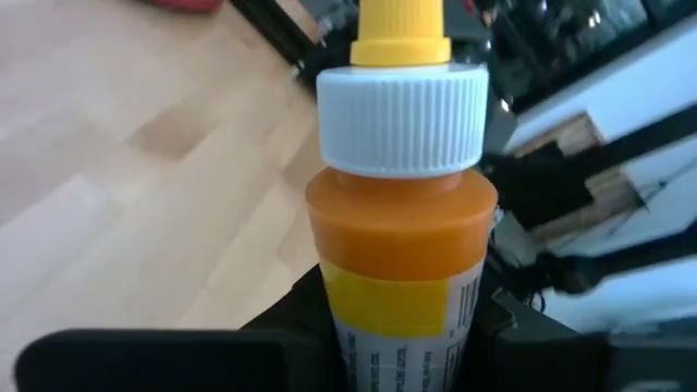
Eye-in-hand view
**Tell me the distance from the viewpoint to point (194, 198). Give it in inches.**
Point (194, 198) is at a depth of 14.1in.

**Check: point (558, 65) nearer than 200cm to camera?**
Nope

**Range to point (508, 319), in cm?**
In this image, the depth of point (508, 319) is roughly 6.2cm.

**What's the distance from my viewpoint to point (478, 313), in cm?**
The camera sees point (478, 313) at a depth of 6.6cm.

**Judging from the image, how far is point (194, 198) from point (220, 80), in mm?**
In the real scene, point (194, 198) and point (220, 80) are separated by 178mm, point to point.

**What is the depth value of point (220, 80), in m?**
The camera is separated from point (220, 80) by 0.449m.

